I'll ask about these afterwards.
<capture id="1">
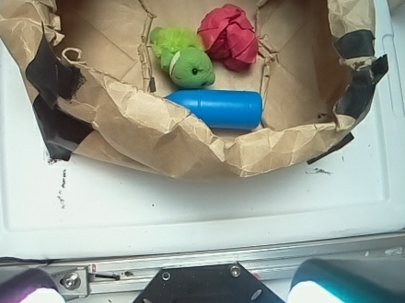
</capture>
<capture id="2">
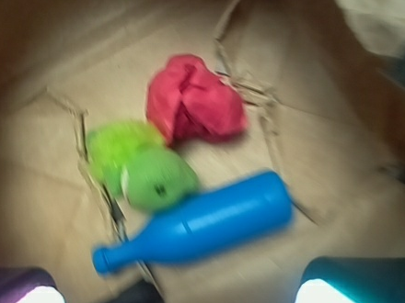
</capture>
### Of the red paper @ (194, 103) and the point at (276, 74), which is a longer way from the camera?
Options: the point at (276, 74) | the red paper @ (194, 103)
the point at (276, 74)

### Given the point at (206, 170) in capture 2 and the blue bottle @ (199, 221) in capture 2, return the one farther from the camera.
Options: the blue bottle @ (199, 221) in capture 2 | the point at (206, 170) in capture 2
the point at (206, 170) in capture 2

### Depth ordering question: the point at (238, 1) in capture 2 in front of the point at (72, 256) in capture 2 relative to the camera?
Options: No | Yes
No

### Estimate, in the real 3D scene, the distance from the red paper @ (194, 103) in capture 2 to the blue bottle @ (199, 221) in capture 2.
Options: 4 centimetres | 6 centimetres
6 centimetres

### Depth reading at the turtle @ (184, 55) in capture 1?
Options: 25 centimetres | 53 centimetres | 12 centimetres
25 centimetres

